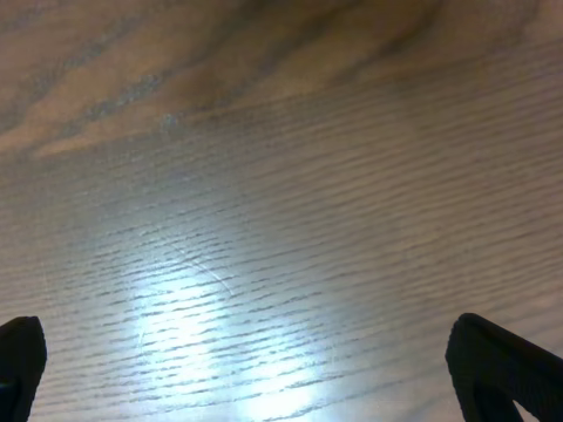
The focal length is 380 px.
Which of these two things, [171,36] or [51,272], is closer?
[171,36]

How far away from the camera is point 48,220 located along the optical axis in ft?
0.586

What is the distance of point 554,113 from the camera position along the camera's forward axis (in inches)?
6.73

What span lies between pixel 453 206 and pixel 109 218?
0.162 m

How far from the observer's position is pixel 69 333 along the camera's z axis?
0.634ft

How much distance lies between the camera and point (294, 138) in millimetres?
172

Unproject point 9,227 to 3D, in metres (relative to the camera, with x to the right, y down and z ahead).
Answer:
(-0.137, 0.009, 0.179)

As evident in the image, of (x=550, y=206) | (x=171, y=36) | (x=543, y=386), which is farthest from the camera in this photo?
(x=550, y=206)

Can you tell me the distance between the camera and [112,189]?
0.175m

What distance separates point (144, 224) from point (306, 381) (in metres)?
0.117

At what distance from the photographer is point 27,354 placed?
80 mm

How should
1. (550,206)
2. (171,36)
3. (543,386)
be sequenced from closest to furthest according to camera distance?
(543,386) → (171,36) → (550,206)

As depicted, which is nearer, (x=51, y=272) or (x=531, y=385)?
(x=531, y=385)

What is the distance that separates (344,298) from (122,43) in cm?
15.6

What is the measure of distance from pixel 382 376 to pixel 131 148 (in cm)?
17.0

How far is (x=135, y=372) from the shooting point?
199mm

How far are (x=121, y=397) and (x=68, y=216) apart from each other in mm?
105

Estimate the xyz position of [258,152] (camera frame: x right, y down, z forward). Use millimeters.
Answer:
(-11, -26, 173)

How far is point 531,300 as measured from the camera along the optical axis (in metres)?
0.192

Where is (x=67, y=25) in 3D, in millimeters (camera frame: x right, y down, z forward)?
(-94, -82, 158)

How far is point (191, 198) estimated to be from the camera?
0.177 meters

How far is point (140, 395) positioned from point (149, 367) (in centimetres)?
1.9

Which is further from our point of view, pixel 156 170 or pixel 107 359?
pixel 107 359
